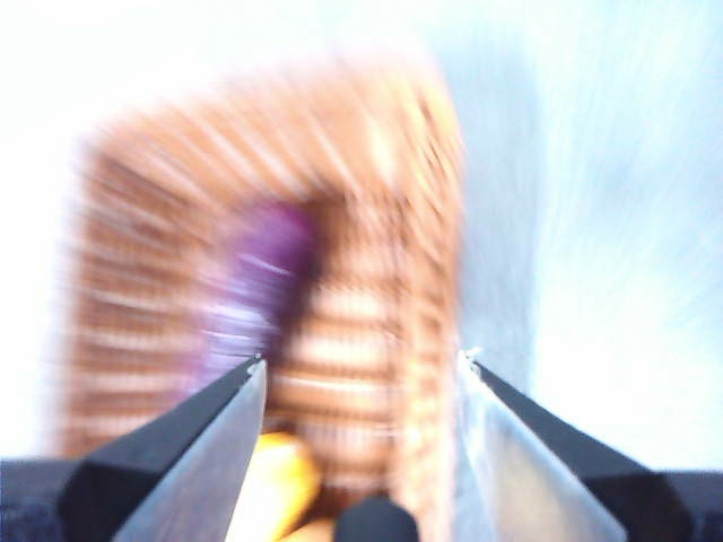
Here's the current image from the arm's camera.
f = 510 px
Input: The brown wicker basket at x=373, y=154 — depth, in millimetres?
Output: 227 mm
